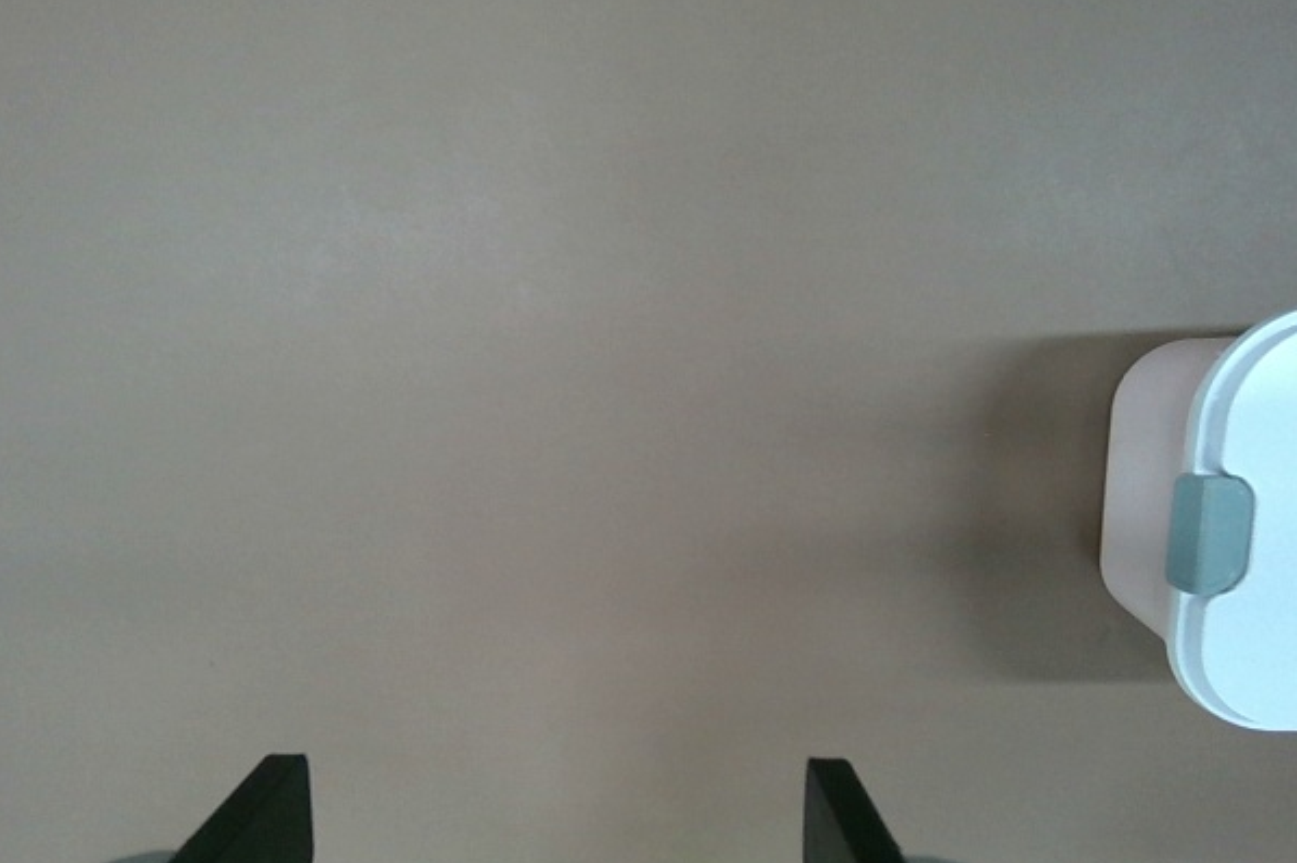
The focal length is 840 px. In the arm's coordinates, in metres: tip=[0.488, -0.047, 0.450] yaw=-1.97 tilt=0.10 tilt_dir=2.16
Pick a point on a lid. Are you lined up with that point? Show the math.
Lid: pixel (1233, 554)
Where the gripper would land: (630, 464)
Offset right in the image ≈ 0.326 m
Offset up in the image ≈ -0.029 m
Image right, in the arm's axes = (cos(yaw), sin(yaw)) = (cos(-1.97), sin(-1.97)) = (-0.389, -0.921)
Image up, in the arm's axes = (-sin(yaw), cos(yaw)) = (0.921, -0.389)
Move = offset right × image right + offset up × image up = 0.326 × (-0.389, -0.921) + (-0.029) × (0.921, -0.389) = (-0.154, -0.289) m
New position = tip + move = (0.488, -0.047) + (-0.154, -0.289) = (0.334, -0.336) m
Distance to move = √((-0.154)² + (-0.289)²) = 0.327 m
Lined up (within 0.02 m)? 0.327 ≥ 0.02, so no
